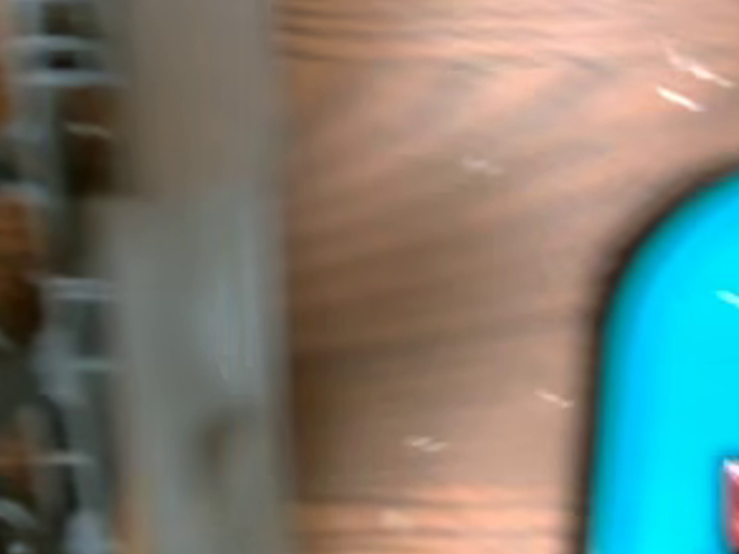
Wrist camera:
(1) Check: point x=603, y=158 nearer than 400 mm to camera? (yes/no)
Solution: Yes.
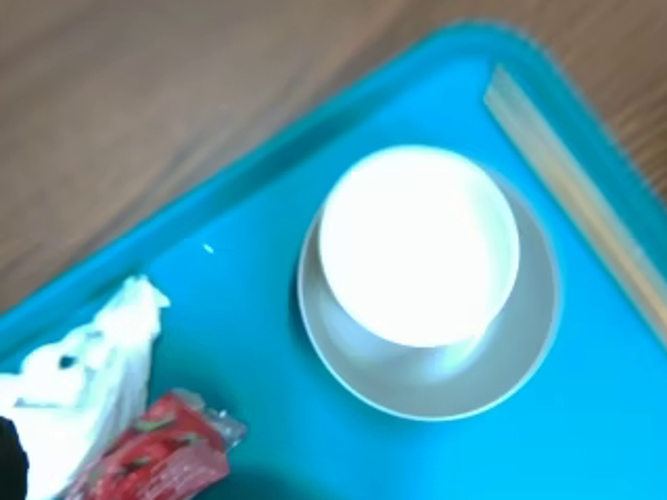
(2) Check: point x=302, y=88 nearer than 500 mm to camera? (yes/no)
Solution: Yes.
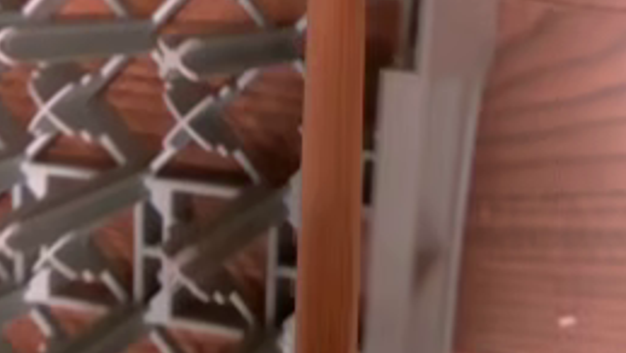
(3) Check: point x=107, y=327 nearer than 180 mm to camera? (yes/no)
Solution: No.
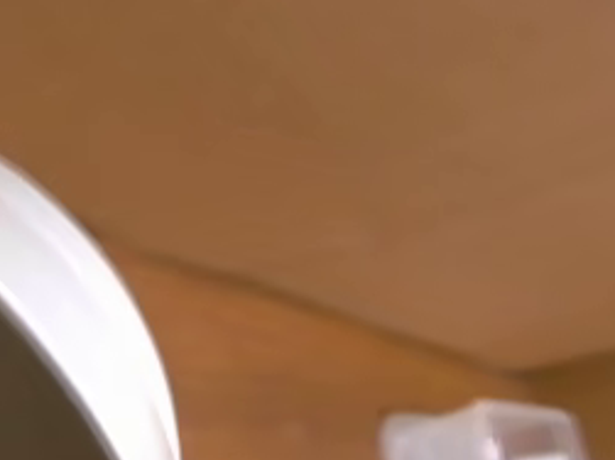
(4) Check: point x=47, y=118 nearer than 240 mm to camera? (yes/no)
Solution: No.
